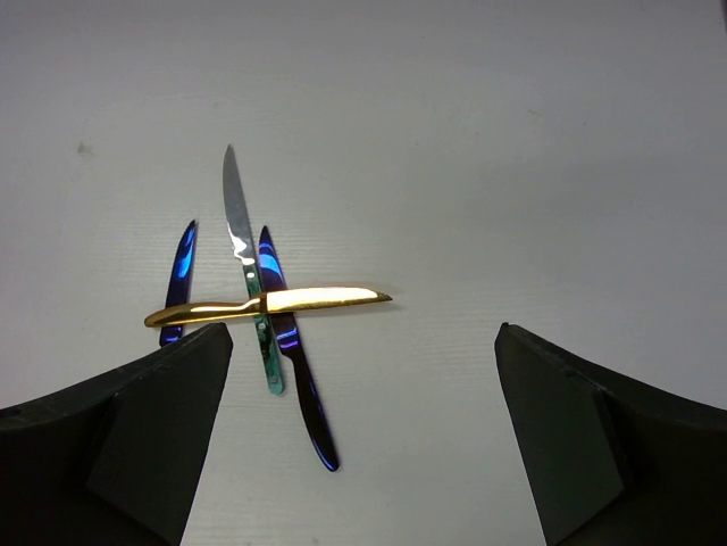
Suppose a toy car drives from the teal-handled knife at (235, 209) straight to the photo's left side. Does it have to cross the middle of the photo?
no

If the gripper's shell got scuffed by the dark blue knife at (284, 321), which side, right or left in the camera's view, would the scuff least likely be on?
right

